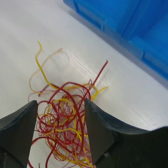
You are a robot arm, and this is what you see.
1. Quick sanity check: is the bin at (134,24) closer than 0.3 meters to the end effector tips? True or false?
true
